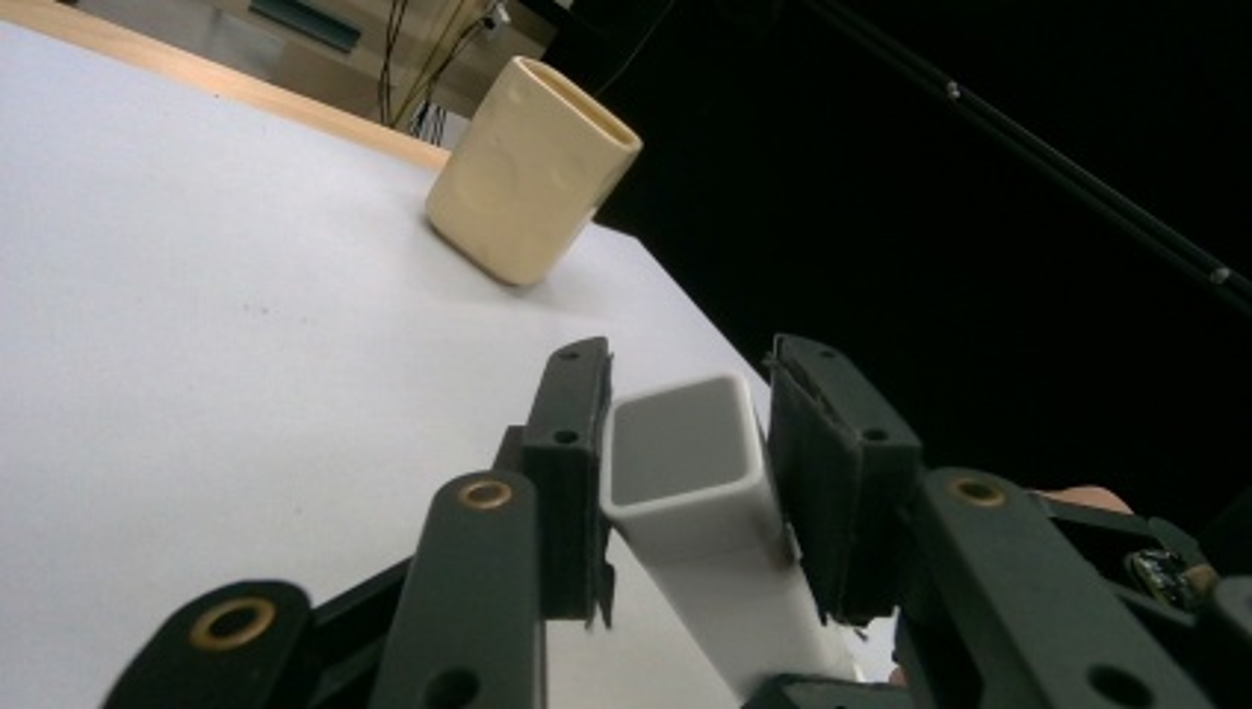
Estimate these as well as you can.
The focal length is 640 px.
Query: To get the smooth white plastic tube at (689, 500) sharp after focusing on the cup at (544, 152), would the focus have to move closer in? Return JSON.
Result: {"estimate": "yes"}
Query: With two side-by-side cameras at this spot, which would have the bigger pixel offset between views: the cup at (544, 152) or the smooth white plastic tube at (689, 500)? Return JSON.
Result: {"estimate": "the smooth white plastic tube"}
